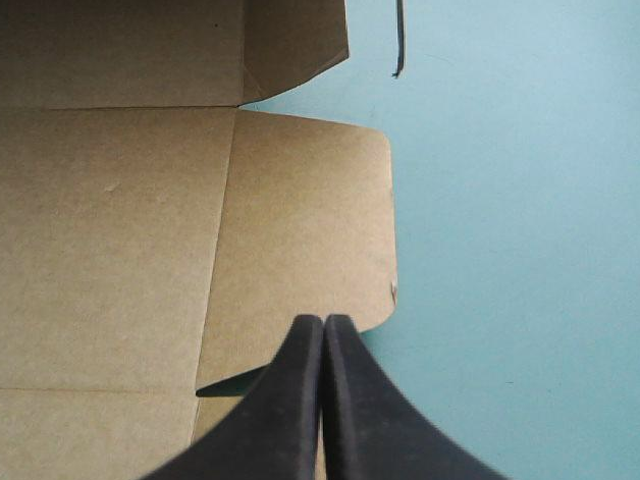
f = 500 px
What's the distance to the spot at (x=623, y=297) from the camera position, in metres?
about 0.31 metres
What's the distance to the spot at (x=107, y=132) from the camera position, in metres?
about 0.36 metres
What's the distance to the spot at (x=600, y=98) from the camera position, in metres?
about 0.42 metres
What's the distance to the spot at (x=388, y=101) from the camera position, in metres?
about 0.41 metres
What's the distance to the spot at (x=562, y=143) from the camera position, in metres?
about 0.39 metres
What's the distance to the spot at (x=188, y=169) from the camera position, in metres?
about 0.34 metres
